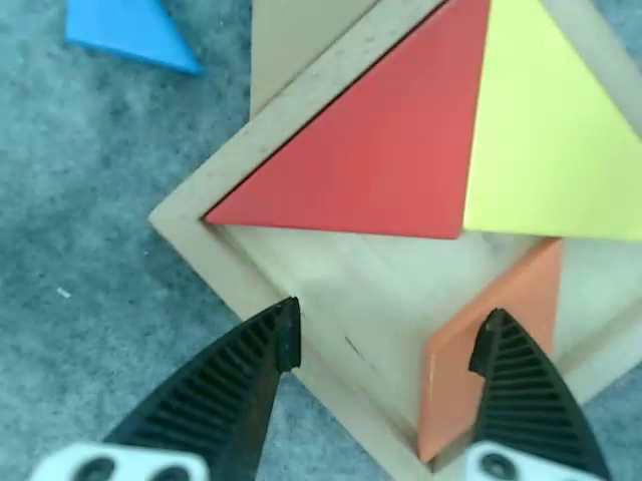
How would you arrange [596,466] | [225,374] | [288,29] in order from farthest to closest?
[288,29] > [225,374] > [596,466]

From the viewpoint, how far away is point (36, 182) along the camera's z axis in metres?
0.137

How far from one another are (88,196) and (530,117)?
0.419 ft

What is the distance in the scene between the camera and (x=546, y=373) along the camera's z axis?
96 mm

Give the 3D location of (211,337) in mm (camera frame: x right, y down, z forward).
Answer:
(-33, 32, 142)

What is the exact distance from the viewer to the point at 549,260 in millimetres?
130

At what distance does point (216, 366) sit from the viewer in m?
0.098

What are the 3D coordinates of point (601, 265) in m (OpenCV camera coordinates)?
(0.086, 0.009, 0.138)

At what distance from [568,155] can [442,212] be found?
3.6cm

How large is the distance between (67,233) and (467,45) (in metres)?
0.127

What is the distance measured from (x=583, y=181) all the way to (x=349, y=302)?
0.073 m

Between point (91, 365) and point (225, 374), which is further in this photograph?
point (91, 365)

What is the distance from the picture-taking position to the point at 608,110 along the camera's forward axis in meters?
0.121

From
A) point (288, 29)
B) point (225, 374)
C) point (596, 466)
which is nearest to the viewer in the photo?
point (596, 466)

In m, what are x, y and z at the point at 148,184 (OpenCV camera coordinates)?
(-0.050, -0.015, 0.137)

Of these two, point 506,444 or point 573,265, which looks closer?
point 506,444

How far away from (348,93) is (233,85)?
0.036 meters

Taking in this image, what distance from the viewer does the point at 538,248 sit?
13.4 cm

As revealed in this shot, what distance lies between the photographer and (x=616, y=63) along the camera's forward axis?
0.390 ft

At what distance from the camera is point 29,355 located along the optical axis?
145mm

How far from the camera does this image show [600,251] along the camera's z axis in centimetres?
13.7

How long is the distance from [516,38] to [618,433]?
129 millimetres

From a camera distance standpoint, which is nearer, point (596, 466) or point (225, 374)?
point (596, 466)
